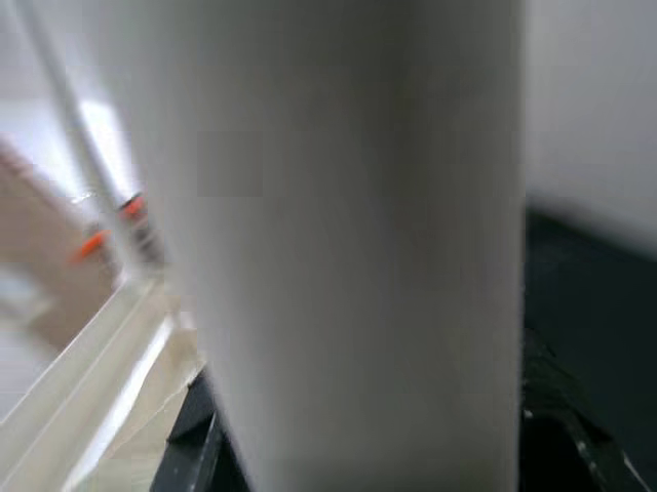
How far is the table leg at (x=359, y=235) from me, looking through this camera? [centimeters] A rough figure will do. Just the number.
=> 5
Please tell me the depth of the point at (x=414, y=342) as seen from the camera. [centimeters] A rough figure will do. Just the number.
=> 5
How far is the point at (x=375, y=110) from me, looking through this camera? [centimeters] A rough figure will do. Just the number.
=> 4
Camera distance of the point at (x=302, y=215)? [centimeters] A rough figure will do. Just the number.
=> 5
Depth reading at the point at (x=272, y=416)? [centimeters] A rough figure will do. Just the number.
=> 6
